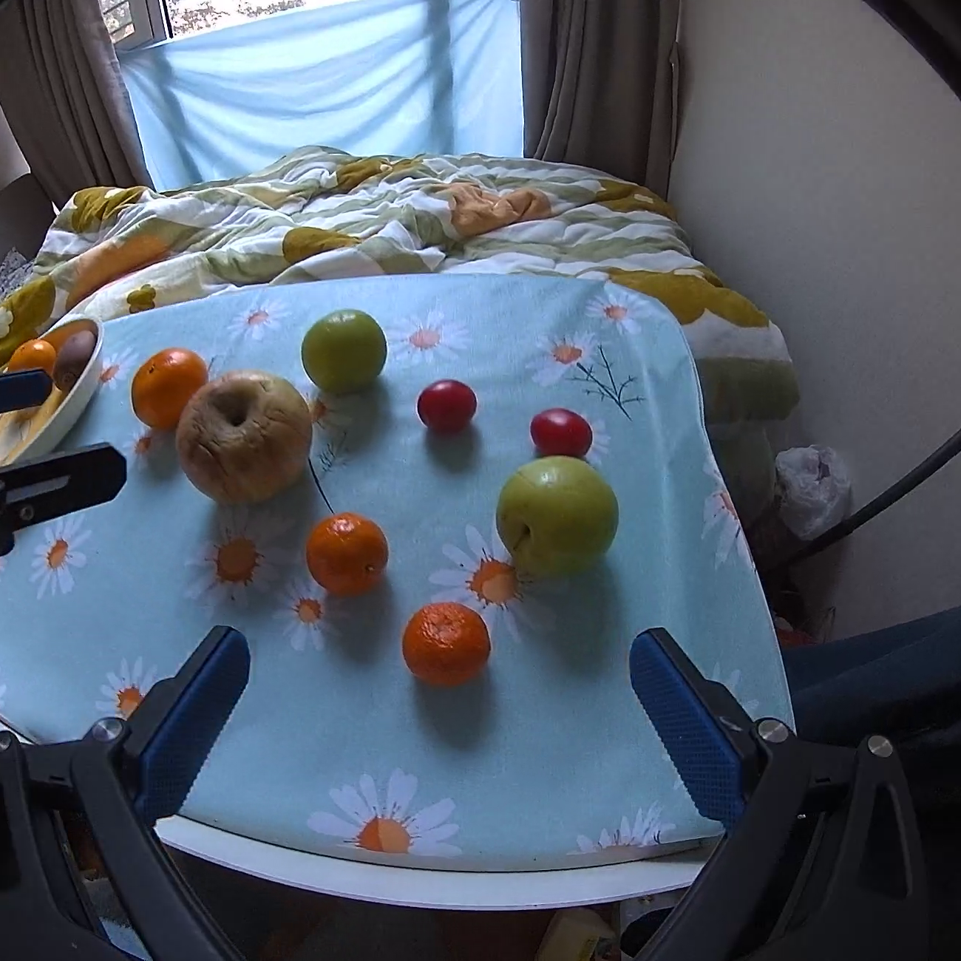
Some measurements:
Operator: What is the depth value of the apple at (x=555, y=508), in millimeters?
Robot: about 181 mm
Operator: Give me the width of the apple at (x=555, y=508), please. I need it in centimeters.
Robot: about 5.3 cm
